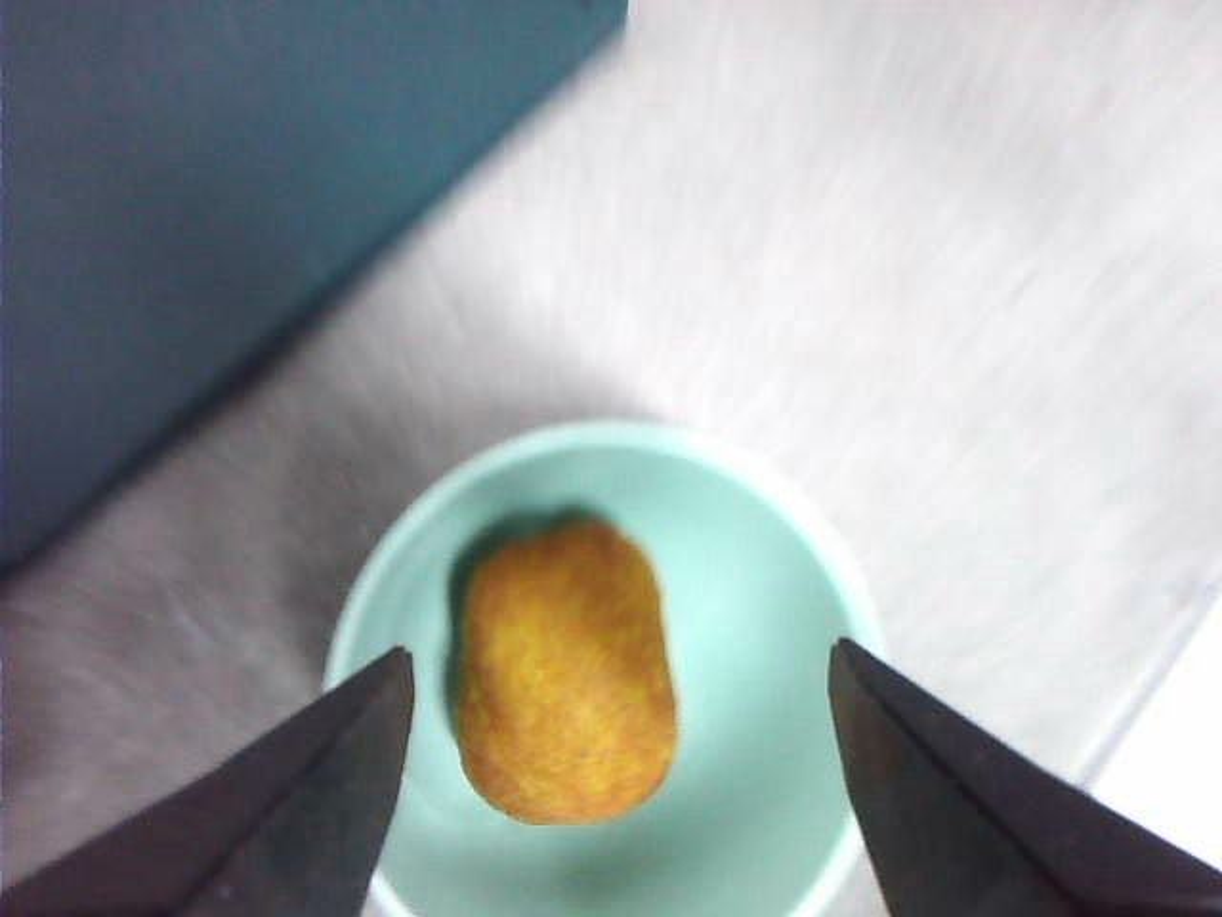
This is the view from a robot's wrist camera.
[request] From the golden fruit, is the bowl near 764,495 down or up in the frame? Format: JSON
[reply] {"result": "up"}
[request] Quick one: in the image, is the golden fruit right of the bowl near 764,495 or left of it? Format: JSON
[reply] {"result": "left"}
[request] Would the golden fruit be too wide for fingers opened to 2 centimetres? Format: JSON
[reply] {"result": true}
